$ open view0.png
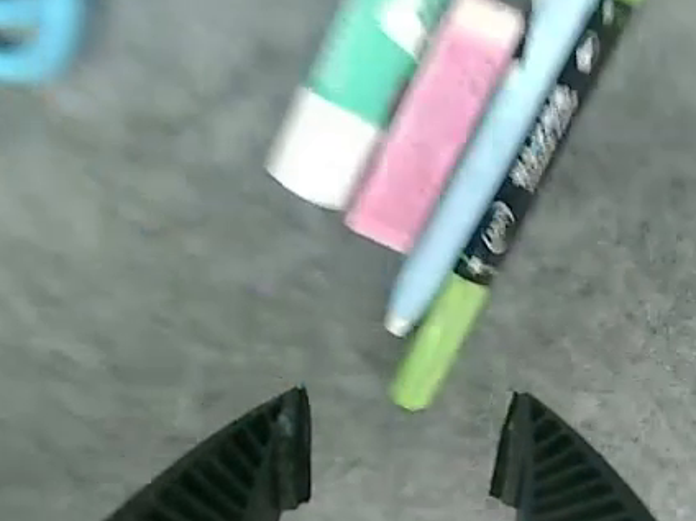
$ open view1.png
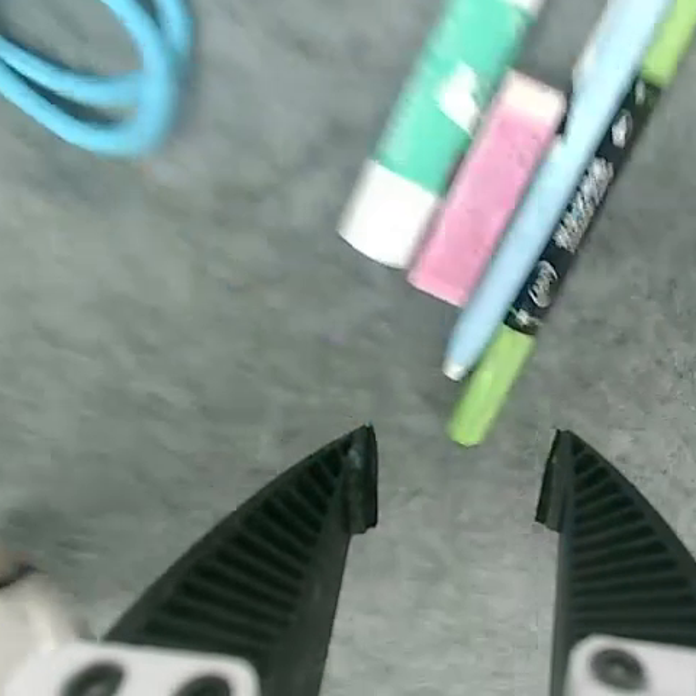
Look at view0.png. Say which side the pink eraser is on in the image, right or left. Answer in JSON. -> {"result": "right"}
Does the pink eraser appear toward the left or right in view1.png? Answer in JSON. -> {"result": "right"}
